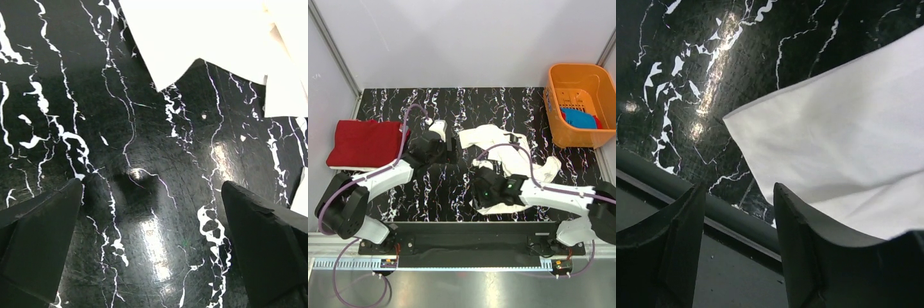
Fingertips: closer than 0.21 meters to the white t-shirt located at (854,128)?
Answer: yes
